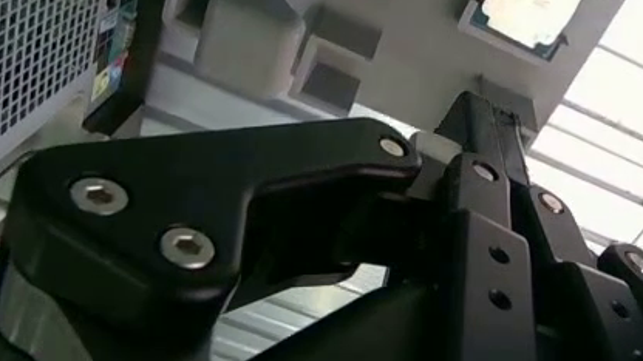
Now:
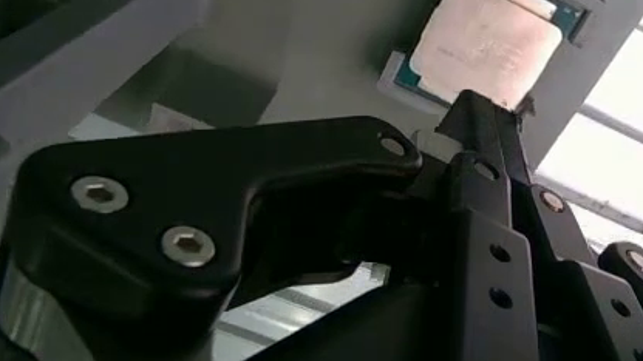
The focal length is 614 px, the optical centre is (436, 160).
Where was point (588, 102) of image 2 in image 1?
[603, 40]
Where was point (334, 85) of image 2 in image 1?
[423, 28]
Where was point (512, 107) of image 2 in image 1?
[549, 44]
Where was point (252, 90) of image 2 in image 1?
[365, 33]
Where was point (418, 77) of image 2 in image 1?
[487, 18]
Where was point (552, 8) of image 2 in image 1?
out of view
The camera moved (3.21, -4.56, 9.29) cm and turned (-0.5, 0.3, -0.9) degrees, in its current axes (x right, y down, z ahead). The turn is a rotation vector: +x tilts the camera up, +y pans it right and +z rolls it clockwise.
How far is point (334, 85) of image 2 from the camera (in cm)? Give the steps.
In image 1: (423, 28)
Lens distortion: small
Without the rotation = (423, 28) rotated by (0.5, -0.3, 0.9) degrees = (422, 22)
Shift in x = 422 - 334 = 88 px
Pixels from centre = 422 - 436 = -14 px
Depth = (focal length × move right - pixels from centre × move ahead) / shift = (614 × 3.21 - (-14) × 9.29) / 88 = (1970.94 - (-130.06)) / 88 = 2101 / 88 = 23.9 cm
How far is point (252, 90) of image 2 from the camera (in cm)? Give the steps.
In image 1: (365, 33)
Lens distortion: small
Without the rotation = (365, 33) rotated by (0.5, -0.3, 0.9) degrees = (364, 26)
Shift in x = 364 - 252 = 112 px
Pixels from centre = 364 - 436 = -72 px
Depth = (focal length × move right - pixels from centre × move ahead) / shift = (614 × 3.21 - (-72) × 9.29) / 112 = (1970.94 - (-668.88)) / 112 = 2639.82 / 112 = 23.6 cm
